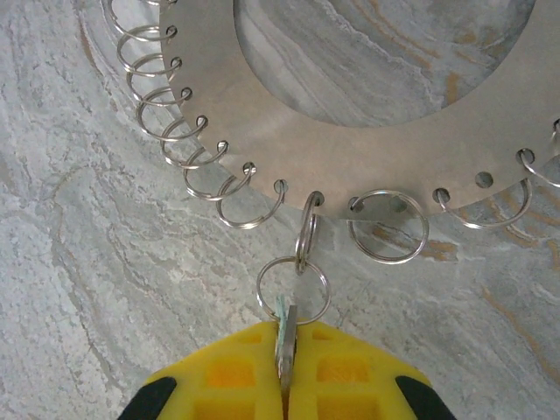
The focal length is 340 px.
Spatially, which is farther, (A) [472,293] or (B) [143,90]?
(B) [143,90]

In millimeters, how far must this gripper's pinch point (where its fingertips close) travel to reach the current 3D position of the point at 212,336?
33

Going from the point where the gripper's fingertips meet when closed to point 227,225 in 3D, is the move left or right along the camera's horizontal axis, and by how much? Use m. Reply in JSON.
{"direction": "left", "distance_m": 0.019}

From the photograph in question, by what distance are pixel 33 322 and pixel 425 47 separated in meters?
0.170

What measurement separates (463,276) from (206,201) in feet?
0.270

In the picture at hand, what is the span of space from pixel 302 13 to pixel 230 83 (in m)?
0.032

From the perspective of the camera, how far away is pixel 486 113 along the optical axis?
95 mm

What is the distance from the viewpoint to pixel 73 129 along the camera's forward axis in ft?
0.427

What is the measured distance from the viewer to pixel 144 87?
0.123m

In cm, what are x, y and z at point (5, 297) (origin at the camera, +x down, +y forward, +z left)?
(3.5, 13.6, 11.1)

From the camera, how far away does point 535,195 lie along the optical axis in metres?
0.092

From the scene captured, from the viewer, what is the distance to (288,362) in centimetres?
6.8

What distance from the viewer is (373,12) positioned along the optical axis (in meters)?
0.104

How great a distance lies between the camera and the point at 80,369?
0.127 m

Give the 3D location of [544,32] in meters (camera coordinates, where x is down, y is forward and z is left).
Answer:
(-0.048, 0.092, -0.072)

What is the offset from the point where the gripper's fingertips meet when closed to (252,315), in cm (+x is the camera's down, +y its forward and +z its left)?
(-0.1, 1.8, 1.0)

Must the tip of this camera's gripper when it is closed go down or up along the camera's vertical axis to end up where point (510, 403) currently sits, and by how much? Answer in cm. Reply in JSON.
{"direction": "down", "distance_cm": 1.7}

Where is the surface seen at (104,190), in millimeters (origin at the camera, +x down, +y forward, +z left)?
(-7, 126, 65)

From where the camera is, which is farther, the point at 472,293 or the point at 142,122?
the point at 142,122

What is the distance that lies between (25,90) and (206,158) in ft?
0.280

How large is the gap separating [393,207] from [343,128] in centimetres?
2.8

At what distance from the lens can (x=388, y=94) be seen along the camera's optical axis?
0.335ft

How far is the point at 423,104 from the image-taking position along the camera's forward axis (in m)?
0.100

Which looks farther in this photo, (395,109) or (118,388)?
(118,388)

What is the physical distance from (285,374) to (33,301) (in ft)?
0.392
